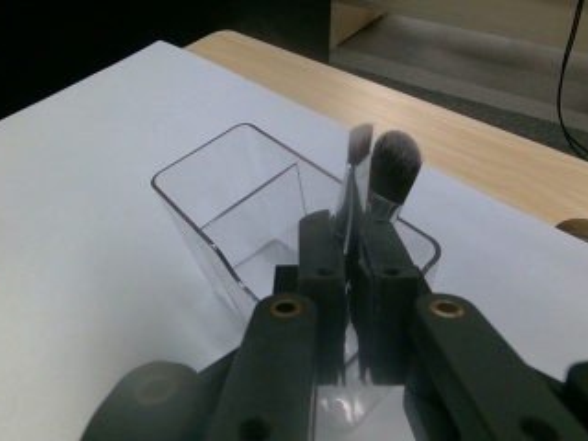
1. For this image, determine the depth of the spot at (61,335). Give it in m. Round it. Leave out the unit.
0.26
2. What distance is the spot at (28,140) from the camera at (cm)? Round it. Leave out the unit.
43
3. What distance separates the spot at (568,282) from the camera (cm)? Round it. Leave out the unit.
23
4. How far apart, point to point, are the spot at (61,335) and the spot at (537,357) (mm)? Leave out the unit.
287
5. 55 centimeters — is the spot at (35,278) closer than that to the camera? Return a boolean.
true
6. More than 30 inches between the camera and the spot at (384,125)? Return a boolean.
false
